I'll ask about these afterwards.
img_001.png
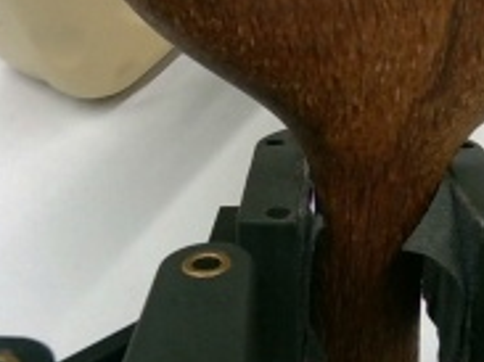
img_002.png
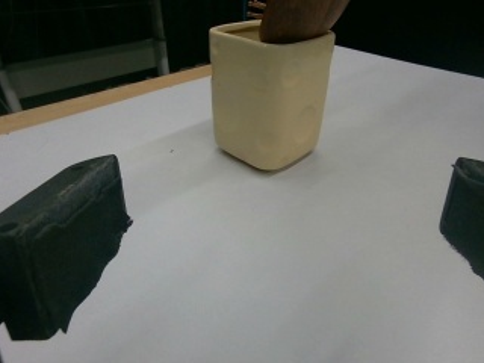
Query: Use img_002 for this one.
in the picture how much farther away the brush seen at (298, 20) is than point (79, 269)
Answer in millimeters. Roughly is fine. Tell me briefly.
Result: 162 mm farther.
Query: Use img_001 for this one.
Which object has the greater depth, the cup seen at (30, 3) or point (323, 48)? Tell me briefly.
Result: The cup seen at (30, 3) is more distant.
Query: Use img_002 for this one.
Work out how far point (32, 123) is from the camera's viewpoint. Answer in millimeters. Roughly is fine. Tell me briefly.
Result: About 411 mm from the camera.
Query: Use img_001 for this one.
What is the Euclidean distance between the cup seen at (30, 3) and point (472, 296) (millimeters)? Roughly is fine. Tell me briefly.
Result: Just about 184 mm.
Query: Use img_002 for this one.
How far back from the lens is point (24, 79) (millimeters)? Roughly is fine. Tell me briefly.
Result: Maybe 1417 mm.
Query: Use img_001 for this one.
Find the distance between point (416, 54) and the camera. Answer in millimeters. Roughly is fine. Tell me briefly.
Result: Depth: 75 mm.
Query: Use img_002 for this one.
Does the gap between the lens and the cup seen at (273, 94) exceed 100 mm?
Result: yes
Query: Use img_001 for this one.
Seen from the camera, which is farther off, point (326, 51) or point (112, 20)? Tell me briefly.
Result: Point (112, 20) is more distant.
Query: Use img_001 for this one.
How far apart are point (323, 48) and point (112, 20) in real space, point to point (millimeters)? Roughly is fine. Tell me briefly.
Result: It's about 158 mm.
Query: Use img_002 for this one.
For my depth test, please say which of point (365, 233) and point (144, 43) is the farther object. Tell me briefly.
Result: The more distant is point (144, 43).
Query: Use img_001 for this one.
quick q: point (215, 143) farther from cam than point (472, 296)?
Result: yes
